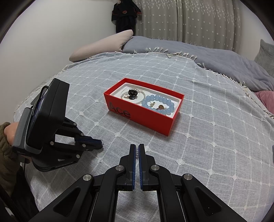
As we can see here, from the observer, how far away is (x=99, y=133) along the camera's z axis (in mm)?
241

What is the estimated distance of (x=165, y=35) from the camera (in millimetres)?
1579

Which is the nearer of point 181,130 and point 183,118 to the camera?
point 181,130

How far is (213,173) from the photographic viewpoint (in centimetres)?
15.1

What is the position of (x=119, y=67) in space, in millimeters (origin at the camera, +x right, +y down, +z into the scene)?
(-96, -289, 521)

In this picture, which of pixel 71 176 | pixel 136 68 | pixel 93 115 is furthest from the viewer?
pixel 136 68

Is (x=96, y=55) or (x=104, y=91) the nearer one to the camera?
(x=104, y=91)

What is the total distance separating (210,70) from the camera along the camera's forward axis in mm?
493

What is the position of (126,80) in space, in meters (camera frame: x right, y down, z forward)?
(-0.035, -0.121, 0.300)

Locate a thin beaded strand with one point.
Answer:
[137,151]

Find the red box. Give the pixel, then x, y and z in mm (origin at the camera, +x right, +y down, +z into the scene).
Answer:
[142, 117], at (10, -5, 230)

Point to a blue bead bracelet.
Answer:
(161, 104)

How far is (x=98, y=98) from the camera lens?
337 millimetres

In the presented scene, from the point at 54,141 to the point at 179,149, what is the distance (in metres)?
0.231

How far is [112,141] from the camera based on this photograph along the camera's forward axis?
0.732ft

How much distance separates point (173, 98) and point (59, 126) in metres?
0.239

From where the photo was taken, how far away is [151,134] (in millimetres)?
232

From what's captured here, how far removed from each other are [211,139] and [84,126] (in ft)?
1.070

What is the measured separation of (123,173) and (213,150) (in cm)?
21.3

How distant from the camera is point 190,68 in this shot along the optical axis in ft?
1.648
